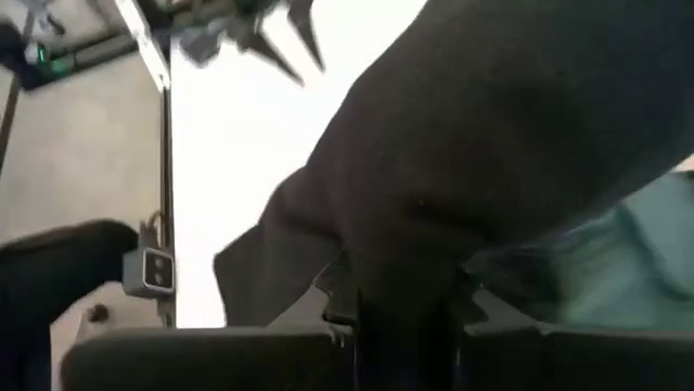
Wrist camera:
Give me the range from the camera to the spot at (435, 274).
~7.7 centimeters
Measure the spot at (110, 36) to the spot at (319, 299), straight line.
~75.8 centimeters
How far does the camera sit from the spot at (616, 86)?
~6.7 centimeters
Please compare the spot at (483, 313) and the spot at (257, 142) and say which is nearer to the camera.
The spot at (483, 313)
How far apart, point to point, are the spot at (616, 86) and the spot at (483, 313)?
~5.1 centimeters
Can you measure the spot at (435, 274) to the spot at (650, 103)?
~5.4 centimeters
